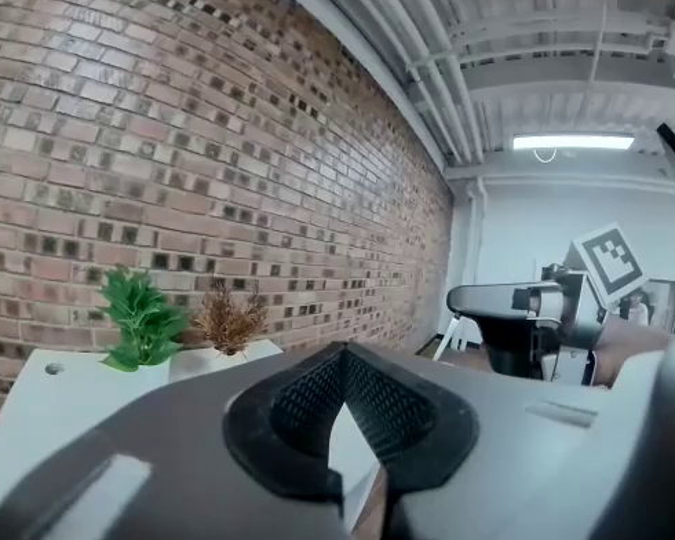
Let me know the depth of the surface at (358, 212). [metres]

About 1.144m

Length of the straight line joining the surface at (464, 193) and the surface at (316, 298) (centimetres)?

About 303.0cm

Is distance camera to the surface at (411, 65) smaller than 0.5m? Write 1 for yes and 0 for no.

0

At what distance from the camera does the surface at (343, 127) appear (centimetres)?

About 93.9cm

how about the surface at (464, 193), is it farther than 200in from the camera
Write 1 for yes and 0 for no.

0

